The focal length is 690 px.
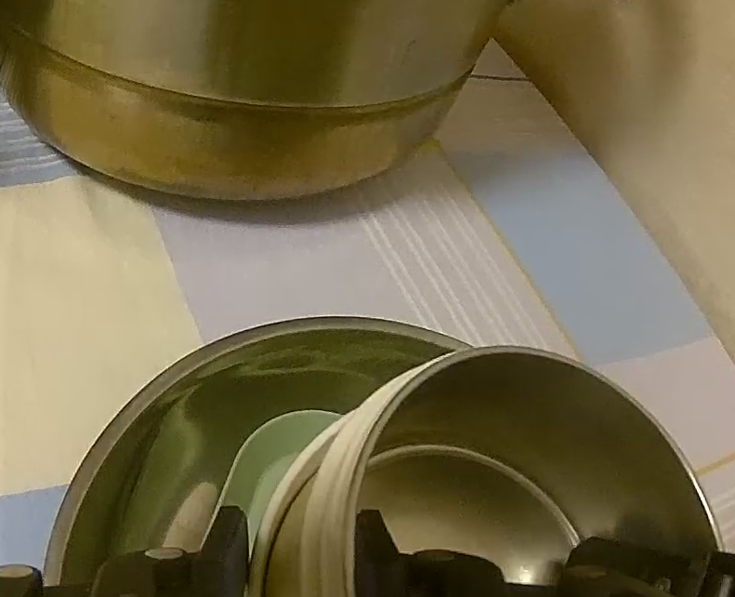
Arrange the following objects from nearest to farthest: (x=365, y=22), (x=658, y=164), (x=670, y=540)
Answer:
(x=670, y=540), (x=365, y=22), (x=658, y=164)

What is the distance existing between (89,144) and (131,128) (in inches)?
1.08

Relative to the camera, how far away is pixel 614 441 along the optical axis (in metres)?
0.18

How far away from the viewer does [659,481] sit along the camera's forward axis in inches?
6.90

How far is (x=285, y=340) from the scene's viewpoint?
0.25 meters

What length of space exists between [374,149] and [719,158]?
23.0 centimetres

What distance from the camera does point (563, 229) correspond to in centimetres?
39.6

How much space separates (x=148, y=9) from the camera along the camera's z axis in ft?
0.73

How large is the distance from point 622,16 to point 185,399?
0.38m

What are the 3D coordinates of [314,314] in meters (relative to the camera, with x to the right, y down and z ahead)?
(-0.023, 0.007, 0.303)

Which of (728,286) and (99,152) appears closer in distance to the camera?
(99,152)

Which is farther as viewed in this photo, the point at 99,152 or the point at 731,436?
the point at 731,436

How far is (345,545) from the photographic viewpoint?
115 mm

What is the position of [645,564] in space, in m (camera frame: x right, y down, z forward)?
(0.069, 0.063, 0.151)

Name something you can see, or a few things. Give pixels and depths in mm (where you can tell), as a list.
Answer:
- smaller steel bowl (452, 500): 190 mm
- large steel basin (136, 437): 208 mm
- pale green dish (271, 450)

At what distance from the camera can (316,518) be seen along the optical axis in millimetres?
123

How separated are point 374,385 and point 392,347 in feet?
0.05

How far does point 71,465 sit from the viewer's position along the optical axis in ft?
0.75
